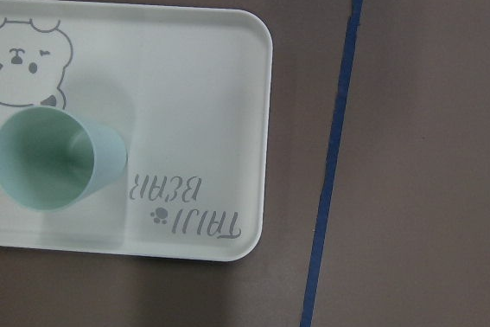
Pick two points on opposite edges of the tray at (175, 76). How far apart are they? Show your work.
True size ~ 22.4 cm
Edges: (124, 254), (137, 5)
Size in the image = sqrt((137 - 124)**2 + (254 - 5)**2) = 249 px
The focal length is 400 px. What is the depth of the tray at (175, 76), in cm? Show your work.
Distance from the camera = focal length * true size / size in the image = 400 * 22.4 / 249 = 36.0 cm
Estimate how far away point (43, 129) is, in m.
0.326
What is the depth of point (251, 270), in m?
0.370
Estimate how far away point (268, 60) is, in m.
0.357
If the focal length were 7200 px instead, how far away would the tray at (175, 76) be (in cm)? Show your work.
Distance from the camera = focal length * true size / size in the image = 7200 * 22.4 / 249 = 647.7 cm
